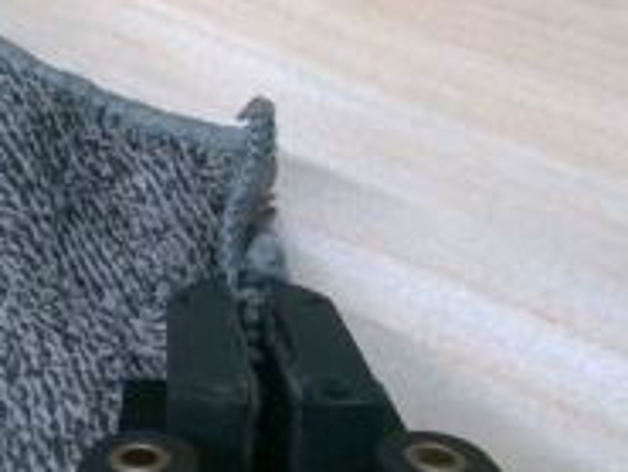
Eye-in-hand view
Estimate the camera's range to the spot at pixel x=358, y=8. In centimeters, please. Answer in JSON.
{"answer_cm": 15.1}

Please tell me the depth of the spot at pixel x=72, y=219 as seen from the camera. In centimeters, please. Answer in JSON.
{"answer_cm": 10.4}

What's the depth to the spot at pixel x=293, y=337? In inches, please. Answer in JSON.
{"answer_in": 3.3}

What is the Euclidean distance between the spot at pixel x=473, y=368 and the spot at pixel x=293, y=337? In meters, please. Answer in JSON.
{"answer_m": 0.046}

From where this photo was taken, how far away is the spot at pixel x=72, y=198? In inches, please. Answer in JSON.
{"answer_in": 4.1}

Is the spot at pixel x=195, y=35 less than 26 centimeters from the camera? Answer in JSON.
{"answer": true}

